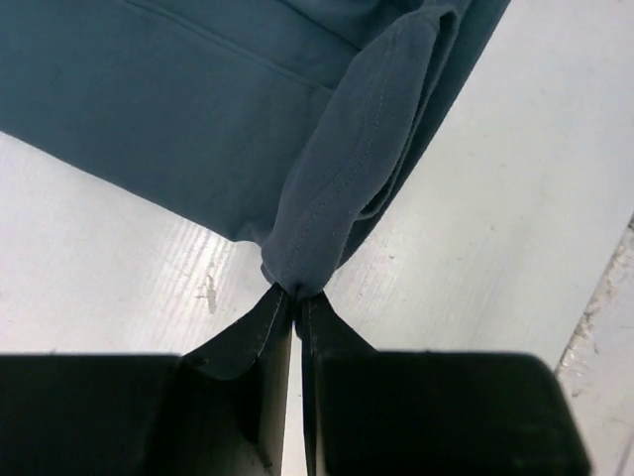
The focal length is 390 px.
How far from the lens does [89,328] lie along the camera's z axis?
11.12 inches

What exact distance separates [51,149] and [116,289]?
104mm

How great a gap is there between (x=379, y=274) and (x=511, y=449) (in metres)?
0.270

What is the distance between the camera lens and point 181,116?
0.255 metres

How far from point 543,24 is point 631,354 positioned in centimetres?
28.1

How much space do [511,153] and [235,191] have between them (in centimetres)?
21.0

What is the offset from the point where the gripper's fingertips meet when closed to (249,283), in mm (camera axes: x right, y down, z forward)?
(-42, 12, 140)

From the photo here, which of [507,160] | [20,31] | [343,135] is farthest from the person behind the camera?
[507,160]

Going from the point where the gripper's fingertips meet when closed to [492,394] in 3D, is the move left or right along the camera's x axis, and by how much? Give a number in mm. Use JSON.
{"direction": "right", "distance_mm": 21}

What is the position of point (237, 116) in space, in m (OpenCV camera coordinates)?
(-0.050, -0.085, 0.257)

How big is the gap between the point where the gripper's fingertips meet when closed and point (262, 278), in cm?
14.5

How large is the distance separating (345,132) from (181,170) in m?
0.151

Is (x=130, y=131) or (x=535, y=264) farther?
(x=535, y=264)

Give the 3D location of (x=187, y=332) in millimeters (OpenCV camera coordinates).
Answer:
(-94, 66, 290)

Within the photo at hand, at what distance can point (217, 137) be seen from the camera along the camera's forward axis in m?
0.260

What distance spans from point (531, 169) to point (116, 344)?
343 mm

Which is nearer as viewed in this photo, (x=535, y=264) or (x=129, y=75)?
(x=129, y=75)

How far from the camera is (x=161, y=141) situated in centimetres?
25.6

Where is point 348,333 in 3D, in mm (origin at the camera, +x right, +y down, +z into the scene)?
(9, 22, 94)

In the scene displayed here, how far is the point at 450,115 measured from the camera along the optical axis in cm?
28.6

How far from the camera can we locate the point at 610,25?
0.944 feet

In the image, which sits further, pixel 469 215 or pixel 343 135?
pixel 469 215

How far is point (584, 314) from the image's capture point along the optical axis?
12.58 inches

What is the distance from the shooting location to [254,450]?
0.082 m

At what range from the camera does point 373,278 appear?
0.978 ft

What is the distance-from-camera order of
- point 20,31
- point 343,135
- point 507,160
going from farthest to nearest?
point 507,160 → point 20,31 → point 343,135

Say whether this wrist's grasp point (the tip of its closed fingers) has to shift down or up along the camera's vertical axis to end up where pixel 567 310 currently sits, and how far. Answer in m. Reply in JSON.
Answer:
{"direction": "down", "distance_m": 0.038}
